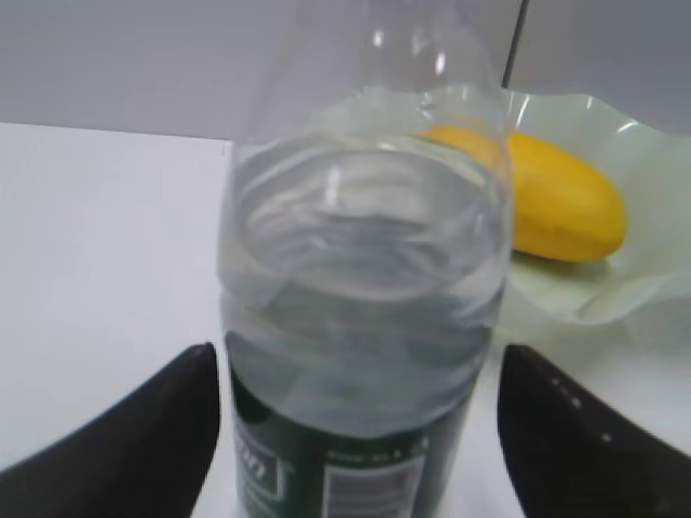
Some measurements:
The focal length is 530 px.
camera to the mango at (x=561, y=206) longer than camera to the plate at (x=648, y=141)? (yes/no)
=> No.
